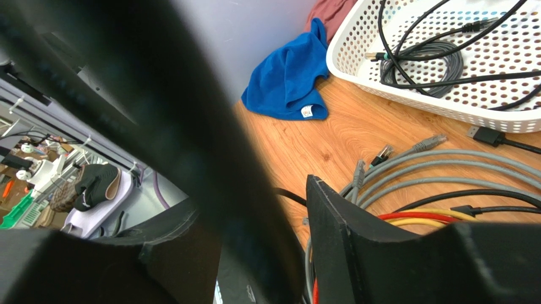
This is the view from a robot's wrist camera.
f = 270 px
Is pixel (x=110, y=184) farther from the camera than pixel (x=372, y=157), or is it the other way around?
pixel (x=110, y=184)

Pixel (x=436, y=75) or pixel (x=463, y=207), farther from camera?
pixel (x=436, y=75)

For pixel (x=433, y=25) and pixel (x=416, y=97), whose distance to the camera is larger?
pixel (x=433, y=25)

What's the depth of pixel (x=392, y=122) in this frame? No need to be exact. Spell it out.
four hundred forty-one millimetres

